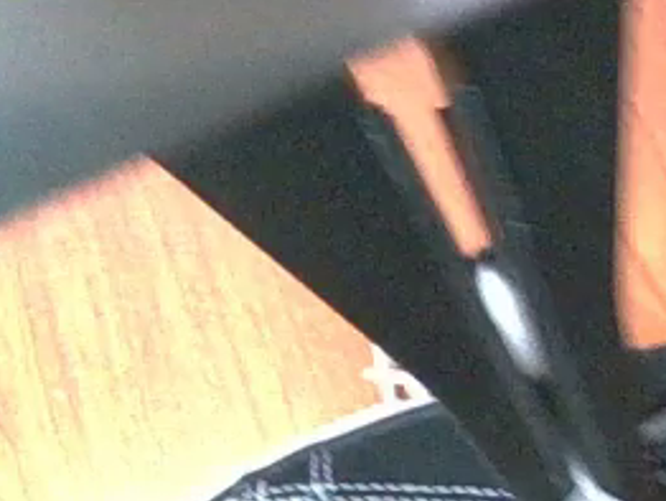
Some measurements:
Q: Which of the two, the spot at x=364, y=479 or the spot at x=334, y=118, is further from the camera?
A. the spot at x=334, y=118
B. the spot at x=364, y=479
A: B.
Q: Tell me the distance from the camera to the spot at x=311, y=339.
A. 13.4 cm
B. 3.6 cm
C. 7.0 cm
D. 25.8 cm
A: D.
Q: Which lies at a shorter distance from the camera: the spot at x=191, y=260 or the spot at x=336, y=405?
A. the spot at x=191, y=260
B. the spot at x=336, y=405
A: B.
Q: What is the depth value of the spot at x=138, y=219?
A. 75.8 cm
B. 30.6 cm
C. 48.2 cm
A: B.
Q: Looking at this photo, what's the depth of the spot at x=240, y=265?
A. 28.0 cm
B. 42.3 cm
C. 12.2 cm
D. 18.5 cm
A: A.
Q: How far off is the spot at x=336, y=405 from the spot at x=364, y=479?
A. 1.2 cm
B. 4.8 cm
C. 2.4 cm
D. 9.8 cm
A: B.
